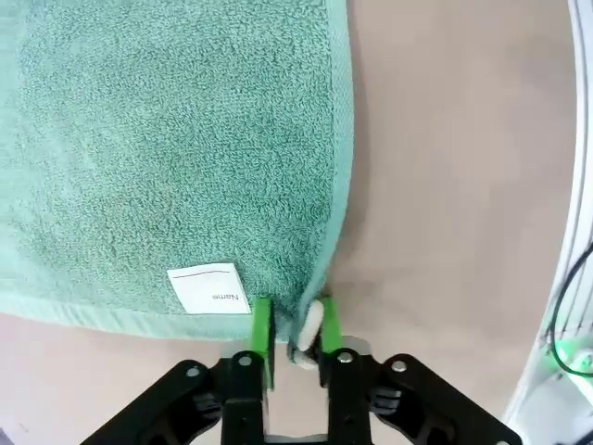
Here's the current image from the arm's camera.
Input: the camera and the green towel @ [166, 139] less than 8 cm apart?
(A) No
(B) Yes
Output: A
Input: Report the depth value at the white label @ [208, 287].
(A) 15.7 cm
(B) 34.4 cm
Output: A
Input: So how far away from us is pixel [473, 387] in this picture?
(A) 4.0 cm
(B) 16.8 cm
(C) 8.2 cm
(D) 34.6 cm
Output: B
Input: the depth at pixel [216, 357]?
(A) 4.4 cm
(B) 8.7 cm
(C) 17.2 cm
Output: C
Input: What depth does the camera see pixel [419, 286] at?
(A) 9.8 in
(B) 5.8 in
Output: B
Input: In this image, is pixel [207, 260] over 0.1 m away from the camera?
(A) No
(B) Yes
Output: B
